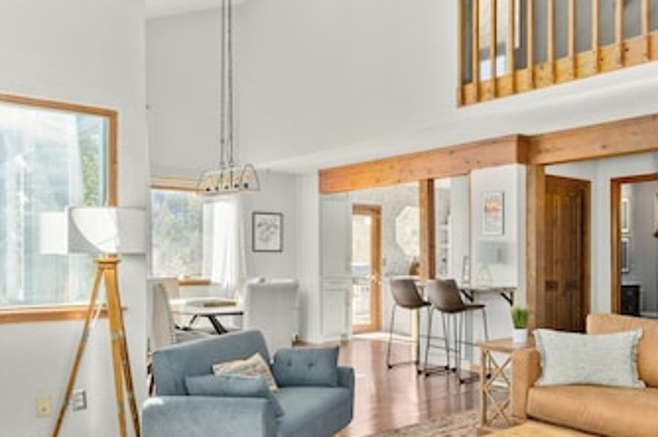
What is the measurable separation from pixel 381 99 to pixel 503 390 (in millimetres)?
3006

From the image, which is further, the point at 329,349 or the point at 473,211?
the point at 473,211

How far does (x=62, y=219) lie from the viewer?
392 centimetres

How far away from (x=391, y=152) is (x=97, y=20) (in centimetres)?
353

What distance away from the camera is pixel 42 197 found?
14.0 ft

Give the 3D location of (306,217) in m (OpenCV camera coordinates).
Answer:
(-0.27, 0.00, 9.10)

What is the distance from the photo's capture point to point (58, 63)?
4.30 meters

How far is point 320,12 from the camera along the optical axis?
7384mm

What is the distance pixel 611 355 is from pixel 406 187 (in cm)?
637

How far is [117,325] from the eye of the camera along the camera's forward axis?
13.2ft

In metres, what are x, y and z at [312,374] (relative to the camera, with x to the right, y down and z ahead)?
(-0.09, 0.97, 3.94)

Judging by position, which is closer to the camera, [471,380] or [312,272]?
[471,380]

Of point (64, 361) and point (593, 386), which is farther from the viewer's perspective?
point (64, 361)

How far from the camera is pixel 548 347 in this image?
12.3 feet

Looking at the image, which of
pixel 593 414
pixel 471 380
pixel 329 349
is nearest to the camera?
pixel 593 414

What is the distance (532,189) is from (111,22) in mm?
3711

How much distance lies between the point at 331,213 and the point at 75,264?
4855 millimetres

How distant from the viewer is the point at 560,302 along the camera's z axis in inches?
263

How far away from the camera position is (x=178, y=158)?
8522mm

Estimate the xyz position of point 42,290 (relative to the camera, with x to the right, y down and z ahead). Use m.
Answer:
(-1.70, 0.45, 4.23)

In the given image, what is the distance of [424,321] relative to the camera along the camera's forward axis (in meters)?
7.32

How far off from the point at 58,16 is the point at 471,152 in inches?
146

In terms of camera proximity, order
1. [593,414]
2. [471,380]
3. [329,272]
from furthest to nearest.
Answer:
1. [329,272]
2. [471,380]
3. [593,414]
